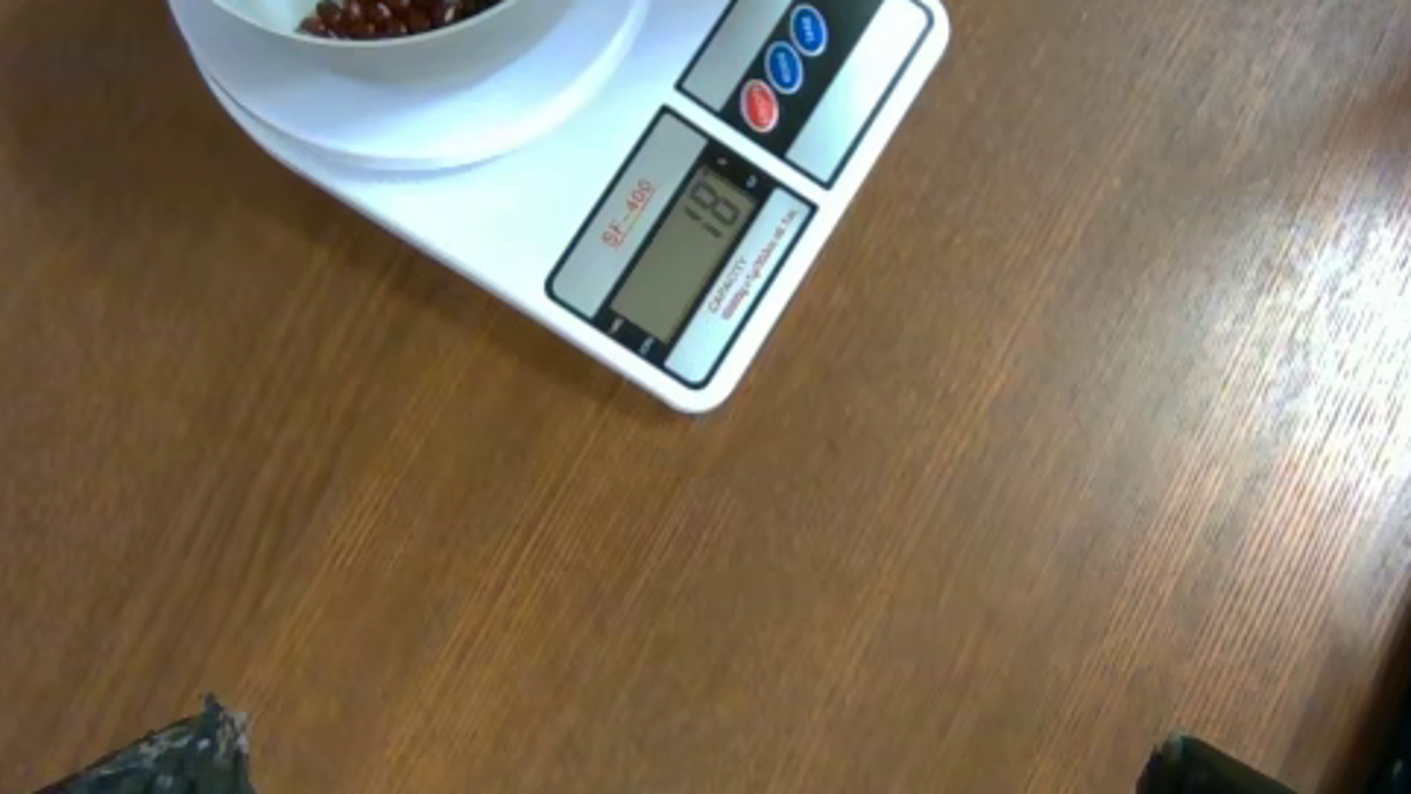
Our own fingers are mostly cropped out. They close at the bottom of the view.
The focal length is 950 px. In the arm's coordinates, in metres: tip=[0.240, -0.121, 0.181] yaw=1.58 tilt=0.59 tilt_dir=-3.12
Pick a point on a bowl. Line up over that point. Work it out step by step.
Bowl: at (502, 33)
Going straight down, the gripper lands at: (709, 643)
Gap right in the image ≈ -0.052 m
Gap up in the image ≈ 0.151 m
Image right, in the arm's axes = (cos(yaw), sin(yaw)) = (cos(1.58), sin(1.58)) = (-0.009, 1.000)
Image up, in the arm's axes = (-sin(yaw), cos(yaw)) = (-1.000, -0.009)
Move = gap right × image right + gap up × image up = -0.052 × (-0.009, 1.000) + 0.151 × (-1.000, -0.009) = (-0.151, -0.053) m
Goal = tip + move = (0.240, -0.121) + (-0.151, -0.053) = (0.089, -0.174) m
Length of the move = √((-0.151)² + (-0.053)²) = 0.160 m
Lined up already (within 0.02 m)? 0.160 ≥ 0.02, so no
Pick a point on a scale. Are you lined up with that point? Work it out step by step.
Scale: at (624, 174)
Going straight down, the gripper lands at: (709, 643)
Gap right in the image ≈ -0.026 m
Gap up in the image ≈ 0.136 m
Image right, in the arm's axes = (cos(yaw), sin(yaw)) = (cos(1.58), sin(1.58)) = (-0.009, 1.000)
Image up, in the arm's axes = (-sin(yaw), cos(yaw)) = (-1.000, -0.009)
Move = gap right × image right + gap up × image up = -0.026 × (-0.009, 1.000) + 0.136 × (-1.000, -0.009) = (-0.136, -0.027) m
Goal = tip + move = (0.240, -0.121) + (-0.136, -0.027) = (0.104, -0.148) m
Length of the move = √((-0.136)² + (-0.027)²) = 0.139 m
Lined up (within 0.02 m)? 0.139 ≥ 0.02, so no
